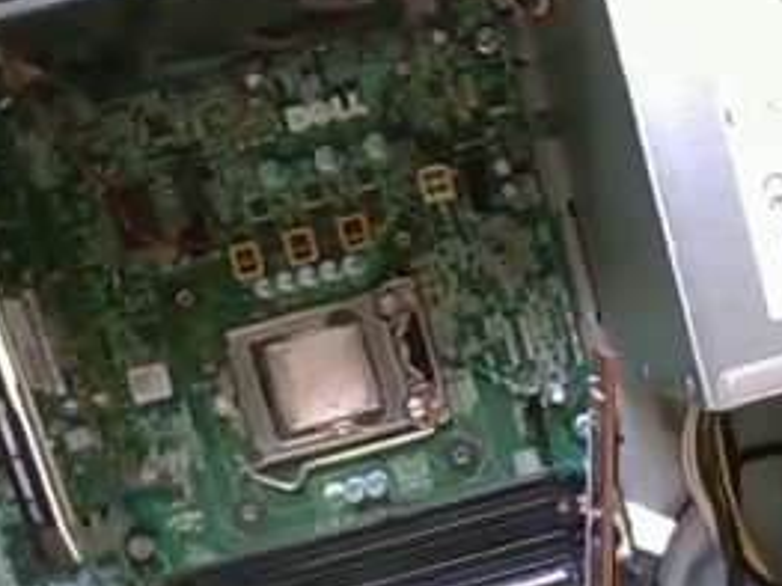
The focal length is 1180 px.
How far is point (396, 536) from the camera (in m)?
0.400
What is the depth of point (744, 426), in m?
0.415
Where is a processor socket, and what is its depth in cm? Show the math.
Position in the image: (337, 379)
Edges: (236, 407), (434, 351)
Size in pixels = sqrt((434 - 236)**2 + (407 - 351)**2) = 206 px
Physical size ~ 6.9 cm
Distance = focal length * physical size / size in pixels = 1180 * 6.9 / 206 = 39.5 cm
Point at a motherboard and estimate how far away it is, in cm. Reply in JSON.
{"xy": [212, 379], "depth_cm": 39.6}
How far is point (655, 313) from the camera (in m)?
0.294
